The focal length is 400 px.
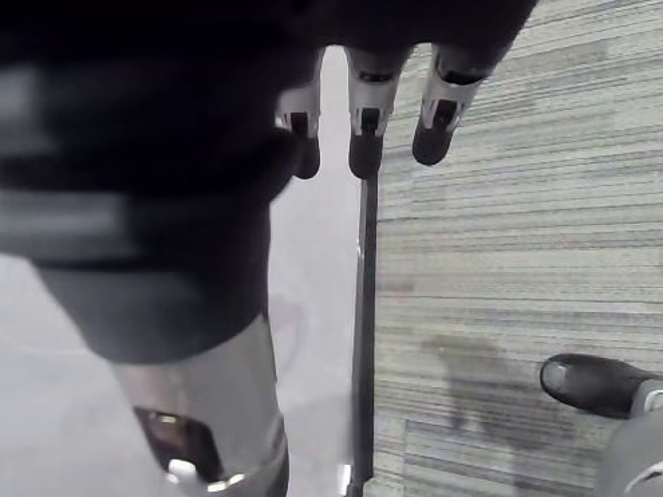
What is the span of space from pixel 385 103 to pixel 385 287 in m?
0.548

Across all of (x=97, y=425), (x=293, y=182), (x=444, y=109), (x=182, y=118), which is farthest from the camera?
(x=293, y=182)

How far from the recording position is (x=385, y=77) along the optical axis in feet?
0.456

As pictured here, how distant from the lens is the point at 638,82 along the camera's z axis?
575 mm

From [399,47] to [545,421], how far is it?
603 mm

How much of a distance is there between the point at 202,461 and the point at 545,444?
0.596 metres

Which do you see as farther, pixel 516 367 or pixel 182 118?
pixel 516 367

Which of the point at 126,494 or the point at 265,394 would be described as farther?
the point at 126,494

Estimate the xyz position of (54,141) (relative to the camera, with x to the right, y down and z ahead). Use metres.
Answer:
(-0.027, -0.011, 0.040)

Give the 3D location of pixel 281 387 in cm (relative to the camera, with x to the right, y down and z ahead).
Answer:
(-5.9, 16.4, 46.8)

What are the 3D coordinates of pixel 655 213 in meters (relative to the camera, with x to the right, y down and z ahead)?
(0.424, -0.045, 0.537)

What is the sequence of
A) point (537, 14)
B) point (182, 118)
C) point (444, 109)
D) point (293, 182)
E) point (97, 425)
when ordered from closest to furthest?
1. point (182, 118)
2. point (444, 109)
3. point (97, 425)
4. point (293, 182)
5. point (537, 14)

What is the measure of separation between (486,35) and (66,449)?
318mm

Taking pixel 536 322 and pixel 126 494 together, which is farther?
pixel 536 322

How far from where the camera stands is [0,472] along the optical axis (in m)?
0.220

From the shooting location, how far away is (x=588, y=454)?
0.509 meters

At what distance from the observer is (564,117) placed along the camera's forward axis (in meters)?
0.613

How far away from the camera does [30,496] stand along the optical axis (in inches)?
9.13

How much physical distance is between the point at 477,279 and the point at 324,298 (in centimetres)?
23.8

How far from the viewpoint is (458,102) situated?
0.463ft

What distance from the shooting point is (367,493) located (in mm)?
625

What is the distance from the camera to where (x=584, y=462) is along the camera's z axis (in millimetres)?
509

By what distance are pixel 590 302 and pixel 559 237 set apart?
0.318ft
